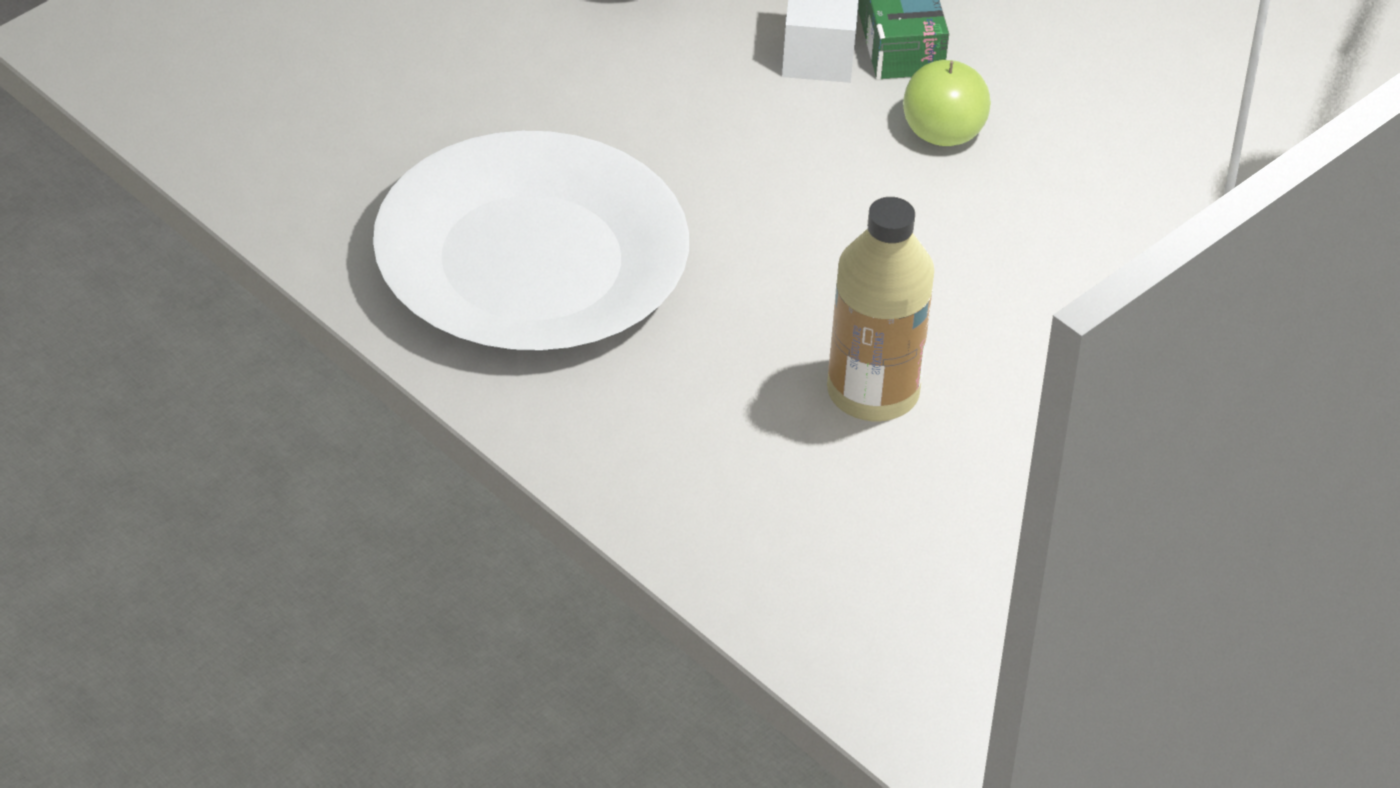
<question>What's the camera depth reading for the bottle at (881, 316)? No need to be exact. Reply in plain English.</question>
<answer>Its depth is about 2.5 metres.</answer>
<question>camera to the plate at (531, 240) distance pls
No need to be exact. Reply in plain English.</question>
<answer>Around 2.7 metres.</answer>
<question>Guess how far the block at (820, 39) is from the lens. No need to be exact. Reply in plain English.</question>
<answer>Roughly 2.8 metres from the viewpoint.</answer>
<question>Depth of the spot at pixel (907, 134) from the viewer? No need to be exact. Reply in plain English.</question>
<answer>About 2.8 metres.</answer>
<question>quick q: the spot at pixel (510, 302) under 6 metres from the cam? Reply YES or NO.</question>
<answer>YES</answer>
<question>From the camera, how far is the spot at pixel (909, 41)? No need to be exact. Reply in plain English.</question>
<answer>Estimated at 2.8 metres.</answer>
